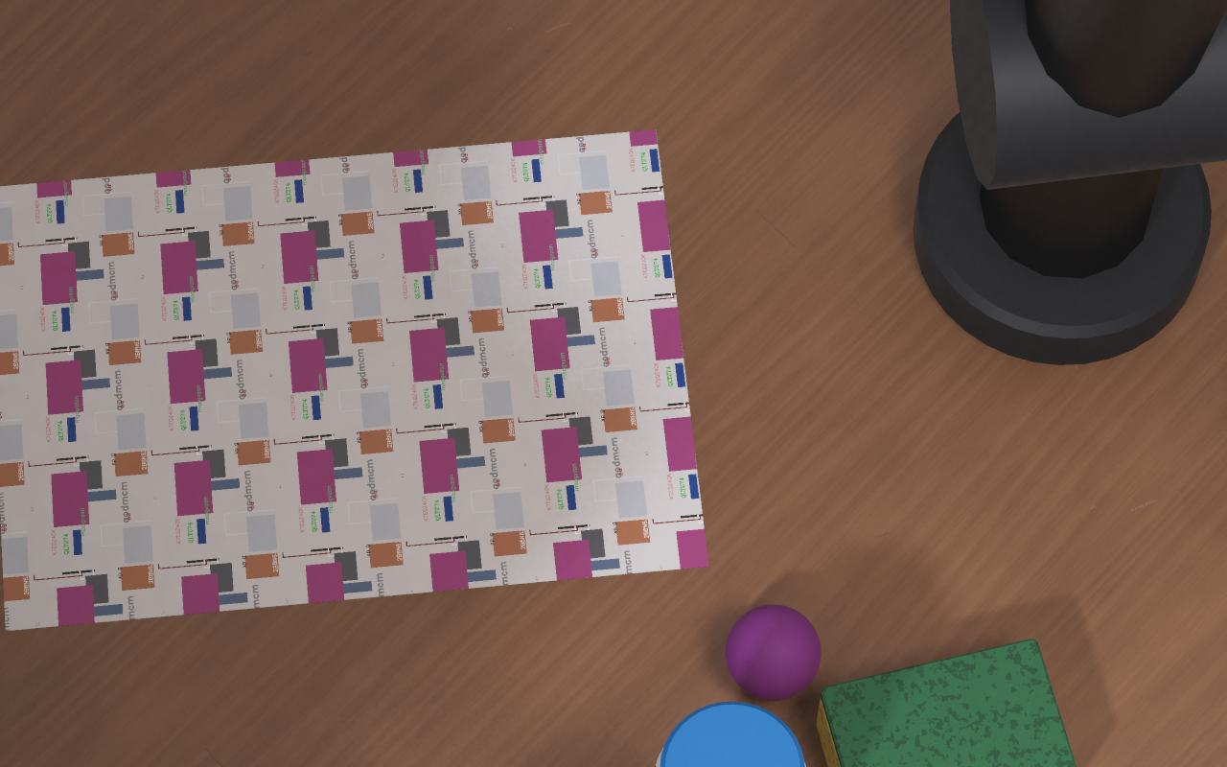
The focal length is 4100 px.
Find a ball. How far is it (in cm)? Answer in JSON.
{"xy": [773, 652], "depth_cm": 167.6}
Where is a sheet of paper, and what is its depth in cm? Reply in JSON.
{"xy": [341, 381], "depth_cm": 176.7}
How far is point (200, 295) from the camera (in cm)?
178.4
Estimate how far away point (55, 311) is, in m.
1.780
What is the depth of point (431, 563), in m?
1.733
